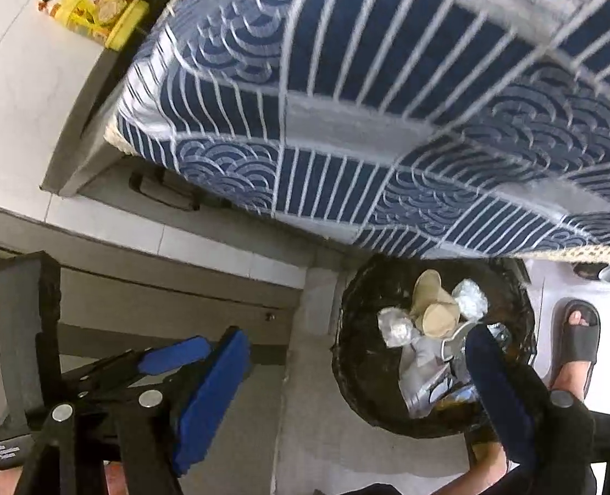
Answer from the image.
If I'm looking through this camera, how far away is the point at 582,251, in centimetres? It's 23.7 centimetres away.
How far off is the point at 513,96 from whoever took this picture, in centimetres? Maybe 9.6 centimetres.
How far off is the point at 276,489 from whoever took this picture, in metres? It's about 1.088 metres away.
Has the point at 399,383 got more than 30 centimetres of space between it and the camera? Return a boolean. True
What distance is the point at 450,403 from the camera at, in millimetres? 365 millimetres from the camera.
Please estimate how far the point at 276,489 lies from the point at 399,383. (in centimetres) approx 104.5 centimetres
